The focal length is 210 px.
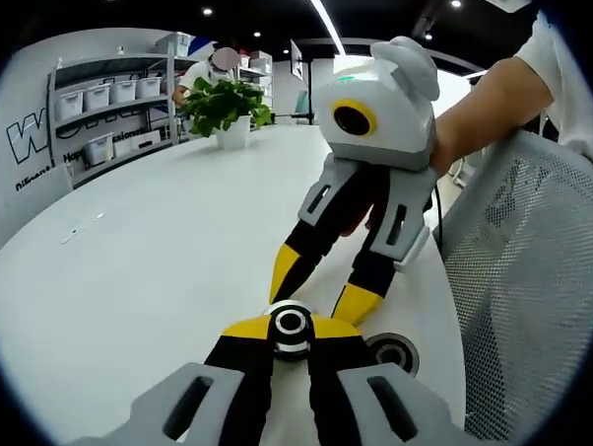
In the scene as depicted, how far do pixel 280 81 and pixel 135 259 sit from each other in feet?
20.066

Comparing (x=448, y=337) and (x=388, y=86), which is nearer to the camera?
(x=388, y=86)

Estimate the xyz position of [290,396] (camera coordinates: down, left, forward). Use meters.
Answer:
(0.104, 0.004, 0.094)

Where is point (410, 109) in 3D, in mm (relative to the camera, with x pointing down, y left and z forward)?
(-56, -55, 80)

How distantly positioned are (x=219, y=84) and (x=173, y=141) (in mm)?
1879

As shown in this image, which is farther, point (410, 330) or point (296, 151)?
point (296, 151)

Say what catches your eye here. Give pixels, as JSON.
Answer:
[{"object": "shelves", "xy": [107, 95]}, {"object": "wall", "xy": [29, 140]}]

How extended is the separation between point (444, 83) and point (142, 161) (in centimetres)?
629.8

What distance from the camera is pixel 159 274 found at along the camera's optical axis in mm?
178

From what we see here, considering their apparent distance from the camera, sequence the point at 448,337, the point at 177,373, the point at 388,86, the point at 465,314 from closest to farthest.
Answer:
the point at 177,373 → the point at 388,86 → the point at 448,337 → the point at 465,314

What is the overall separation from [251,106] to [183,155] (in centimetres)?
33.4

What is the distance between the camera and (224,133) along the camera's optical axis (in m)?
0.707

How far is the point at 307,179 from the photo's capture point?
16.50 inches

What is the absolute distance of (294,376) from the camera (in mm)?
106

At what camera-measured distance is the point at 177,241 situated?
0.229m

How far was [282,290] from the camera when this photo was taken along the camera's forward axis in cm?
15.0

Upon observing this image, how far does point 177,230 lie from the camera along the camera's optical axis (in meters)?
0.251

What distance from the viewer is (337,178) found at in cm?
15.3
